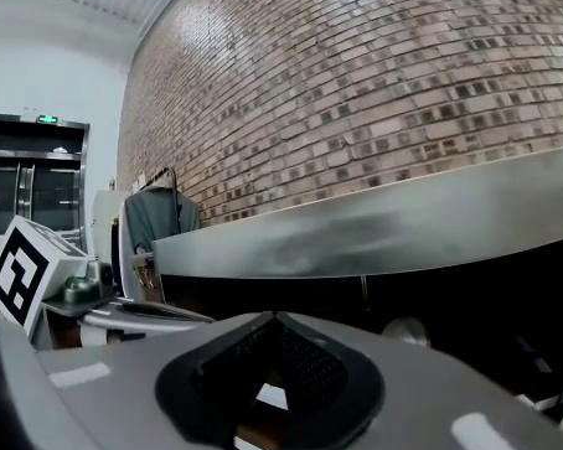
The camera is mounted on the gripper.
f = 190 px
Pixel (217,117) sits 39.9 in from the camera.
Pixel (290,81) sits 29.4 in from the camera.
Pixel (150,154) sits 62.4 in from the camera.
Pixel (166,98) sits 55.4 in from the camera.
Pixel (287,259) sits 8.2 in from the camera.
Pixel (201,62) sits 44.0 in from the camera.
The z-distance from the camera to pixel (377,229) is 6.2 in.
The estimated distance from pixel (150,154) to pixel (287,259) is 80.4 in.
